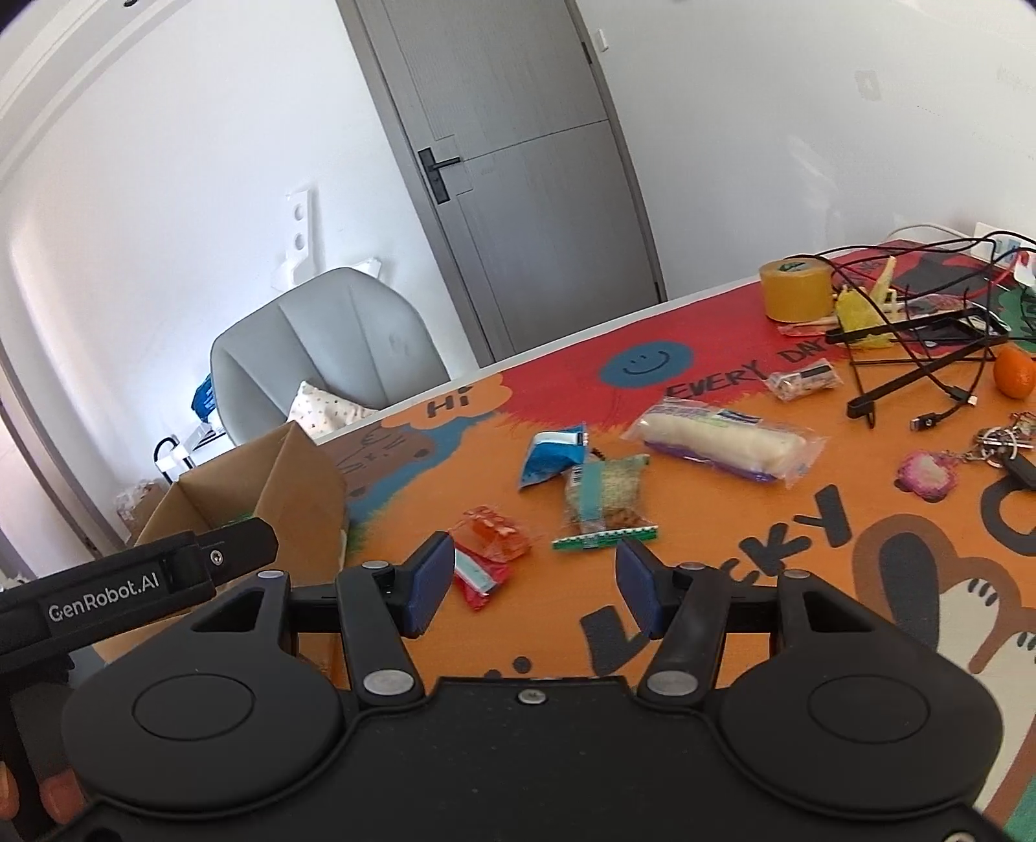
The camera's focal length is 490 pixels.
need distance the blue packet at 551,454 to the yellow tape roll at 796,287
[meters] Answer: 0.304
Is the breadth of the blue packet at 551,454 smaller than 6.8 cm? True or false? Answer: True.
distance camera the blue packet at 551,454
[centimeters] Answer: 34.4
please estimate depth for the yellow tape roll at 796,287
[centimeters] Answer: 41.6
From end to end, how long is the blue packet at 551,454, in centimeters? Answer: 4.8
